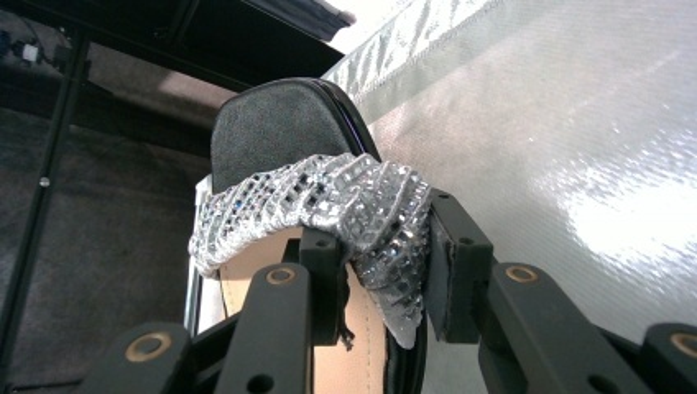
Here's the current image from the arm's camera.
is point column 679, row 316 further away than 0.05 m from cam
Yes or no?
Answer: Yes
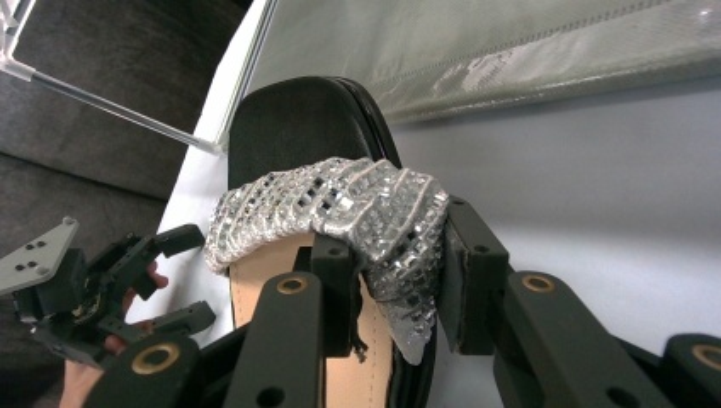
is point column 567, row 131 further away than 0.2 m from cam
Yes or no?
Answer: No
